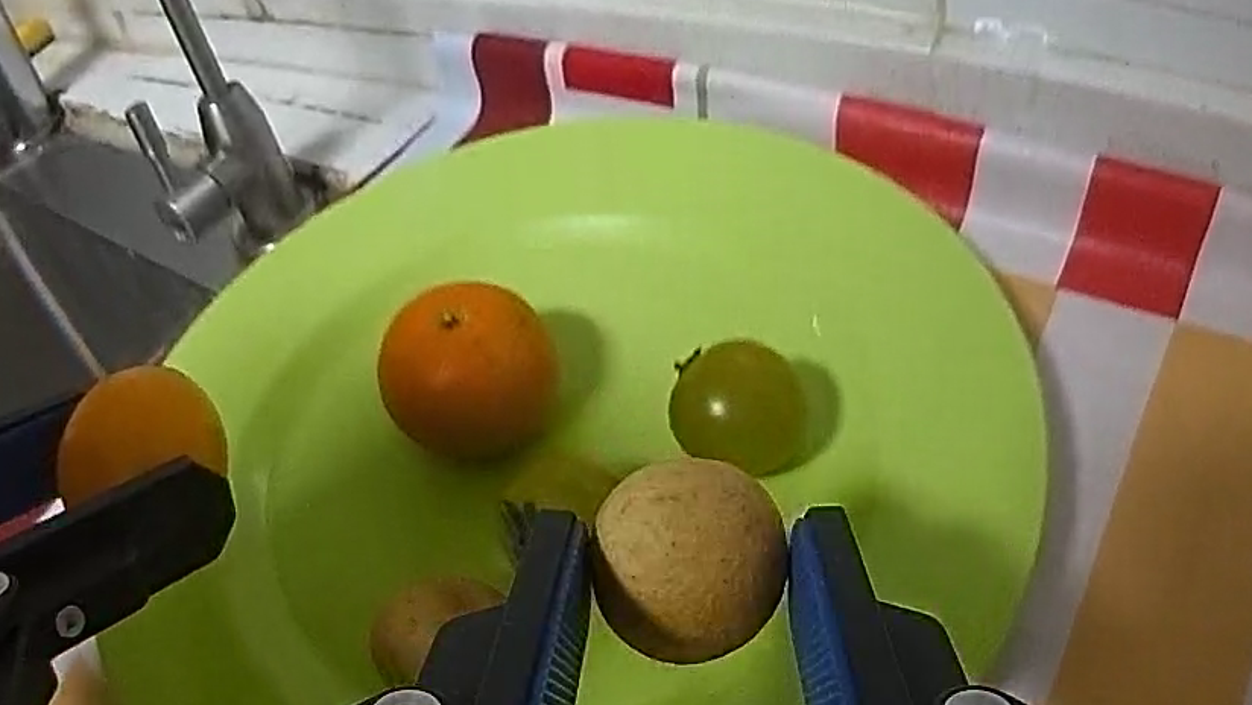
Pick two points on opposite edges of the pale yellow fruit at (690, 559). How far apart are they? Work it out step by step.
True span ~ 2.7 cm
Endpoints: (690, 459), (690, 663)
Span in pixels = 663 - 459 = 204 px
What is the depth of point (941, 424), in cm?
18.6
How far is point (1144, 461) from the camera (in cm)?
18.7
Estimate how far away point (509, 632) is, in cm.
9.2
